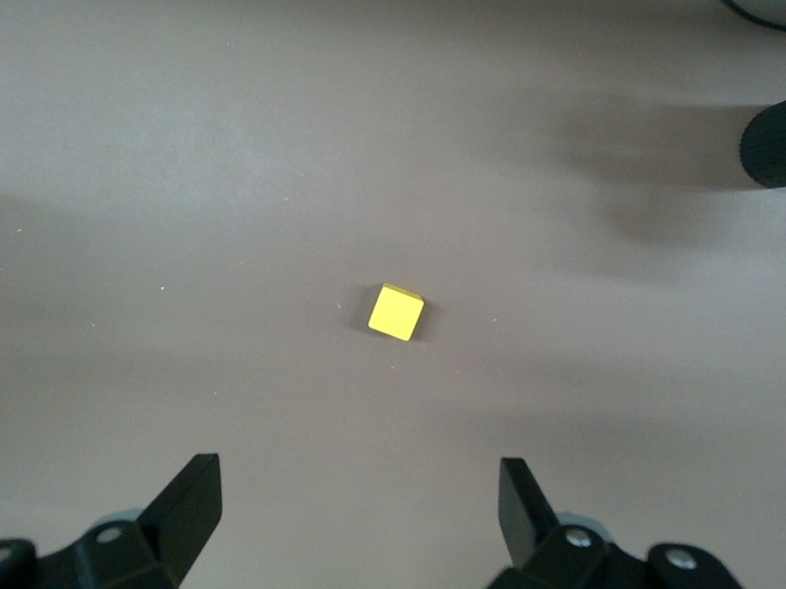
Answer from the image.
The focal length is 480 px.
What's the move from fingertips to the yellow block at <397, 309>, per gripper axis? Reply in plain English.
Move 0.6 in right, 0.0 in up and 14.9 in forward.
